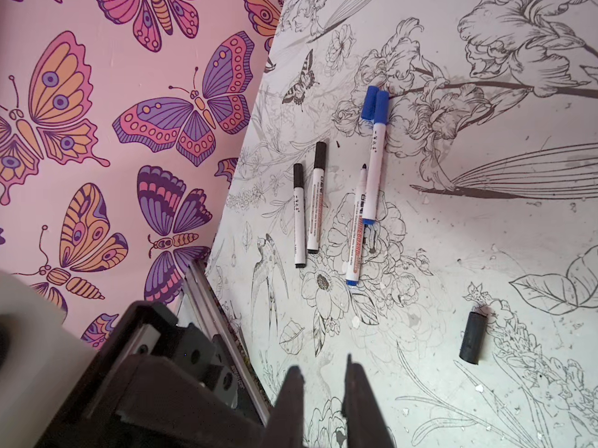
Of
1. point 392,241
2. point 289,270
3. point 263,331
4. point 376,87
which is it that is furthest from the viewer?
point 263,331

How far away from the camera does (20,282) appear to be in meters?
0.08

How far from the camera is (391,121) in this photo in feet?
1.07

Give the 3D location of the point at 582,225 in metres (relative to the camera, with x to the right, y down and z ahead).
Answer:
(0.188, 0.001, 0.194)

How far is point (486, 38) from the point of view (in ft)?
0.83

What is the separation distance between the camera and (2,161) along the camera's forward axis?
0.51 meters

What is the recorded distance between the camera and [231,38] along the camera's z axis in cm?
59.2

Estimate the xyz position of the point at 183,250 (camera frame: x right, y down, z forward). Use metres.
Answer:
(-0.257, 0.053, 0.728)

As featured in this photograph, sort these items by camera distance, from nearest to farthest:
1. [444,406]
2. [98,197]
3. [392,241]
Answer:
[444,406], [392,241], [98,197]

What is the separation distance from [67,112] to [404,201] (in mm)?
546

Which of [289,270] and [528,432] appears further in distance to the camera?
[289,270]

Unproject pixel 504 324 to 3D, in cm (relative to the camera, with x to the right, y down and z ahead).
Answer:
(15.4, 7.0, 22.6)

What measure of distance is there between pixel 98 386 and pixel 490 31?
34.6cm

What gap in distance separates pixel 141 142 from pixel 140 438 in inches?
22.25

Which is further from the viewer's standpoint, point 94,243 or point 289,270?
point 94,243

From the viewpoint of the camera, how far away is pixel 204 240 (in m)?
0.74

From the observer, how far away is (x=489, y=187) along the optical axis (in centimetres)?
24.2

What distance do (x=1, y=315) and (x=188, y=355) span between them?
0.10 meters

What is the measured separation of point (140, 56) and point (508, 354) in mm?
635

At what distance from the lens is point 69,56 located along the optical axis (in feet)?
1.63

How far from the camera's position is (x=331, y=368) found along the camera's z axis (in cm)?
36.2

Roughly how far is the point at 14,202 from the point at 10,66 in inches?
7.85

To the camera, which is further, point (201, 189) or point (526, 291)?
point (201, 189)
